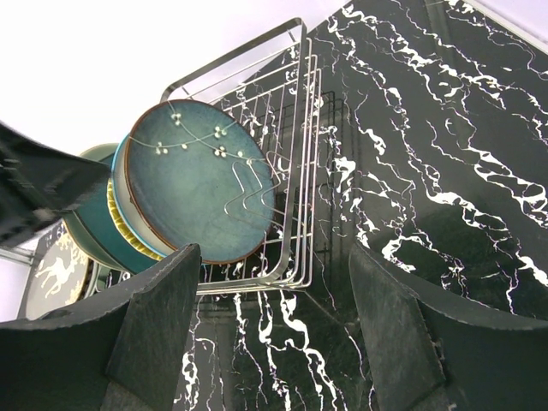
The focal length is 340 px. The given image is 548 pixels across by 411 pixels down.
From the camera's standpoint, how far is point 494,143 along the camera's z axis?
0.37m

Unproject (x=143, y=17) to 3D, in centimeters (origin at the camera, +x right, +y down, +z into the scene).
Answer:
(-23.4, -33.4, 57.9)

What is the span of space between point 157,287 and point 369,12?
0.65 metres

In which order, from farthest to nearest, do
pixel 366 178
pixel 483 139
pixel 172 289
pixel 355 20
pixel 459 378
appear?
pixel 355 20
pixel 366 178
pixel 483 139
pixel 172 289
pixel 459 378

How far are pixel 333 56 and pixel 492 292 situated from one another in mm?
460

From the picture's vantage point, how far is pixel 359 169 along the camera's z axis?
0.45 meters

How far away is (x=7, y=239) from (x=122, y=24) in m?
0.48

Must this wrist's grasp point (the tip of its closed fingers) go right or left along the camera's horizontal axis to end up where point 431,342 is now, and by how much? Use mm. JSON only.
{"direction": "right", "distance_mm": 35}

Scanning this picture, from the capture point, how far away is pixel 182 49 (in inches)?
25.12

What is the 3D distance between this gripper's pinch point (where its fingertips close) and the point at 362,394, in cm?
25.3

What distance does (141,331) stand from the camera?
3.41 inches

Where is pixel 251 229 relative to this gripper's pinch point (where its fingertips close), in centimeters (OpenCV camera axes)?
(-3.3, 0.7, 30.0)

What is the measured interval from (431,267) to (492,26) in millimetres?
340

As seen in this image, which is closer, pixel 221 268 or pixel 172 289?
pixel 172 289

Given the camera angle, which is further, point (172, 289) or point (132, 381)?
point (172, 289)

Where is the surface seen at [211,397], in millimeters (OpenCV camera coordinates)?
(-83, 235, 414)

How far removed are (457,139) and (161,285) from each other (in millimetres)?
396

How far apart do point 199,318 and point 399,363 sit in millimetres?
435

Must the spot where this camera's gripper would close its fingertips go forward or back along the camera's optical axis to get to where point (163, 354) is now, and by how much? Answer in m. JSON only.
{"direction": "back", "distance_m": 0.047}

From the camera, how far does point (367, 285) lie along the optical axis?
121mm

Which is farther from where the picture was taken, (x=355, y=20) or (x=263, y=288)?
(x=355, y=20)

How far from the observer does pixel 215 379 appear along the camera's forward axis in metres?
0.42

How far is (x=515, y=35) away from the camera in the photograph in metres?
0.41

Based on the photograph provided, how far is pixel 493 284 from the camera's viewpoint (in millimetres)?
307

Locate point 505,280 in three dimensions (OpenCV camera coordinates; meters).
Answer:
(0.209, 0.065, 0.304)

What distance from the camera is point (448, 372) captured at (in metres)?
0.07

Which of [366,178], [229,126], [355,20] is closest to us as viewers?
[366,178]
